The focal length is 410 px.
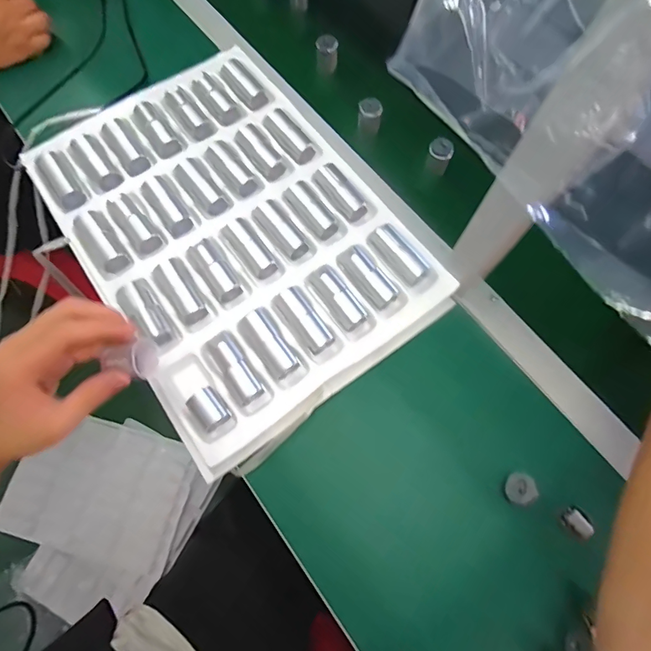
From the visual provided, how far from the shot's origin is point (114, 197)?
1.563 ft

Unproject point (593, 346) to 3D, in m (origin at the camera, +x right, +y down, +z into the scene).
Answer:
(0.281, 0.022, 0.426)

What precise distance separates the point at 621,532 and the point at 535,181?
0.263 meters

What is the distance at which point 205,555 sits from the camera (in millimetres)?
523

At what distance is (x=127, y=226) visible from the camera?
18.16 inches

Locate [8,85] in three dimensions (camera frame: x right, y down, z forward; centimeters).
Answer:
(-44.9, -33.9, 57.5)

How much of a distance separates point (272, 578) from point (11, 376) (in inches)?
14.82

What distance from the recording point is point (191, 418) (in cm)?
40.1

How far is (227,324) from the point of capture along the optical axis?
0.434 meters

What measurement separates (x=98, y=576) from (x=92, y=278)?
85.7cm

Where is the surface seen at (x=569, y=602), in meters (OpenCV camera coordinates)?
(0.215, 0.243, 0.357)

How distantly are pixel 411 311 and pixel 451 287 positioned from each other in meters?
0.051

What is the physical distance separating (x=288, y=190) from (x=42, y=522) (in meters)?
1.018

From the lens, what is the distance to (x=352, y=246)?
0.459 meters

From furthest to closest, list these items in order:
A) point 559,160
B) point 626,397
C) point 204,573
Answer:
point 204,573, point 626,397, point 559,160

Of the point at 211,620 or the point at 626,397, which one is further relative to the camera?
the point at 211,620

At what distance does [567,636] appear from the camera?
1.127 feet

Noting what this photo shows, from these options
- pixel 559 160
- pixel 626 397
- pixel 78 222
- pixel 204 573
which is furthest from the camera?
pixel 204 573

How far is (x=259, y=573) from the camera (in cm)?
48.7

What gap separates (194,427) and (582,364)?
1.331 ft

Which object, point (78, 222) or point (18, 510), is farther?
point (18, 510)

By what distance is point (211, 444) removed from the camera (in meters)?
0.390
